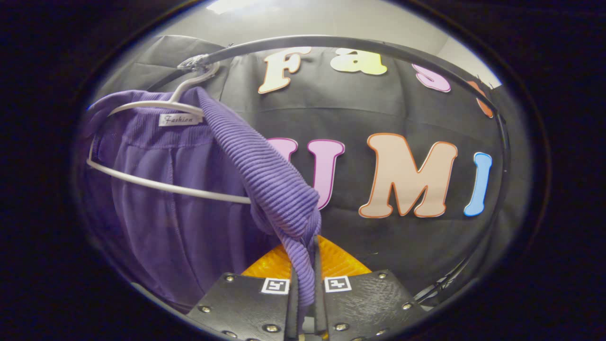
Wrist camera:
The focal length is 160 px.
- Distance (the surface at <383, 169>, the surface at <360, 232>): 235 millimeters.
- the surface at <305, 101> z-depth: 486 millimeters.
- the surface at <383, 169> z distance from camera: 400 millimeters.
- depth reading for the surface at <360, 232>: 432 millimeters.
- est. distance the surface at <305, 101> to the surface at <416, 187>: 504 millimeters.
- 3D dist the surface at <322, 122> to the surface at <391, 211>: 396 millimeters.
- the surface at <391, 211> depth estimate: 410 millimeters.
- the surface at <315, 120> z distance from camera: 470 millimeters.
